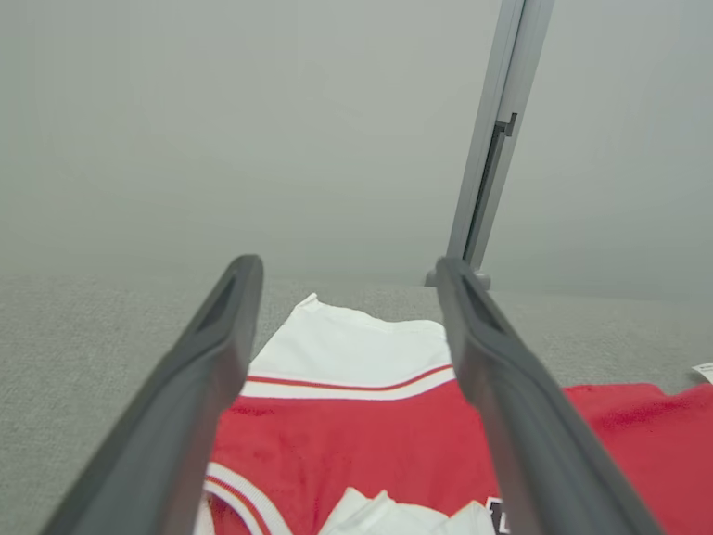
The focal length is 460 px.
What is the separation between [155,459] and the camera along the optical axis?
0.206 ft

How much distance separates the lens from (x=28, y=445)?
0.805ft

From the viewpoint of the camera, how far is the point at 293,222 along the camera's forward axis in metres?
0.705

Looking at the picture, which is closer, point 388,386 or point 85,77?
point 388,386

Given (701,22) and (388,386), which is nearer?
(388,386)

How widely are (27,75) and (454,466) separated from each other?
69.7 cm

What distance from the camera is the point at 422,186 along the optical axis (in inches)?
27.17

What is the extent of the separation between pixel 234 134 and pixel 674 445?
595 mm

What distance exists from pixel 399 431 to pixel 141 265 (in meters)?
0.597

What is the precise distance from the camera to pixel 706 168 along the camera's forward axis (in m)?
0.693

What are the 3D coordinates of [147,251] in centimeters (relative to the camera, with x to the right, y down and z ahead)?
(-32.8, -2.5, 71.6)

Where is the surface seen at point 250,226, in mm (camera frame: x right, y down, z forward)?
(-163, -63, 705)

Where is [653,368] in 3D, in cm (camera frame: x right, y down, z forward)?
(23.6, 8.1, 35.8)

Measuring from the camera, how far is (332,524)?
208mm

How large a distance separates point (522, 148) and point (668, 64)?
0.763ft

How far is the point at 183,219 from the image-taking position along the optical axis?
0.694 m

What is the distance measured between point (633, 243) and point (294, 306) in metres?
0.638

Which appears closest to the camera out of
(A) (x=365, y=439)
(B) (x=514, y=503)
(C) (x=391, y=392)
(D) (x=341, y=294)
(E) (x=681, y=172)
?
(B) (x=514, y=503)

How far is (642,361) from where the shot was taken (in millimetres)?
367

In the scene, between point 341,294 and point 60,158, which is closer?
point 341,294

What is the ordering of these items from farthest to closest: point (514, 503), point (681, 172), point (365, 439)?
1. point (681, 172)
2. point (365, 439)
3. point (514, 503)

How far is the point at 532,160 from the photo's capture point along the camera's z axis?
26.73 inches

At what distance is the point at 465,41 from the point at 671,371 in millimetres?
467
